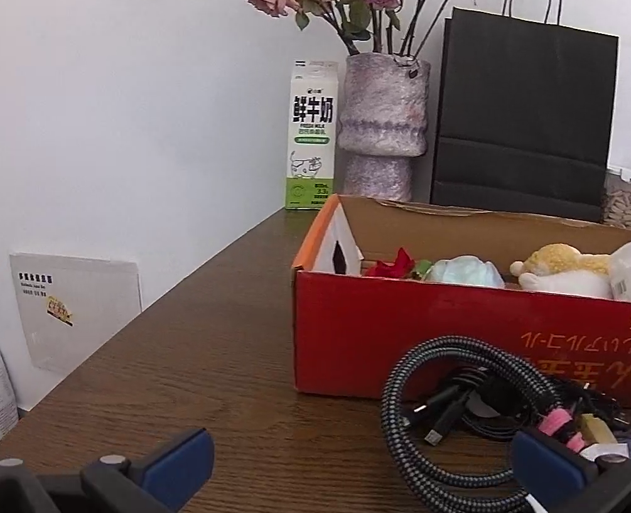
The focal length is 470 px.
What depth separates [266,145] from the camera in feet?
2.656

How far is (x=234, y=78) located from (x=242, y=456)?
724 mm

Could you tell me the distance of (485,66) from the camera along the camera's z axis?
0.598 meters

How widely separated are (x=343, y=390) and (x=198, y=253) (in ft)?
2.309

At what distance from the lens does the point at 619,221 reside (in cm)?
60.0

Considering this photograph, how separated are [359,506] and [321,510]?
1.6 cm

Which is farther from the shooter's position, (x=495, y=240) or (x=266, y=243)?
(x=266, y=243)

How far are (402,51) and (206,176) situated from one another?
422 millimetres

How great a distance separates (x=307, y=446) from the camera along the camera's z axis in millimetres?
210

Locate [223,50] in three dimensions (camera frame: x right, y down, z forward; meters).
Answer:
(-0.169, -0.372, 0.778)

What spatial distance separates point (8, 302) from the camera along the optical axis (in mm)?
1081

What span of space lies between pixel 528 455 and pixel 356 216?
34.4 cm

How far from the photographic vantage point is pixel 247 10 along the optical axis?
747 mm

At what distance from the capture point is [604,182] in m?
0.583

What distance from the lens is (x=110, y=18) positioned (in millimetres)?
802

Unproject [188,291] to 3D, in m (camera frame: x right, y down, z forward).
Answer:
(-0.110, 0.028, 0.396)

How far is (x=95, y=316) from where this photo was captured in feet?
3.308

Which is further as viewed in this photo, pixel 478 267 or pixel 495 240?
pixel 495 240

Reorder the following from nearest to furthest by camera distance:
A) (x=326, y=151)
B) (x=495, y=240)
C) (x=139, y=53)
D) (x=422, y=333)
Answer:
1. (x=422, y=333)
2. (x=495, y=240)
3. (x=326, y=151)
4. (x=139, y=53)

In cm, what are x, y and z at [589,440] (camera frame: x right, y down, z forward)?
(12.7, 8.3, 17.9)

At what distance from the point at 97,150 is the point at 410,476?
0.931 metres

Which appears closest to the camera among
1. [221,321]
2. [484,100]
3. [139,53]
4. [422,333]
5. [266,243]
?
[422,333]

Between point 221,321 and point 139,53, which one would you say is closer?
point 221,321
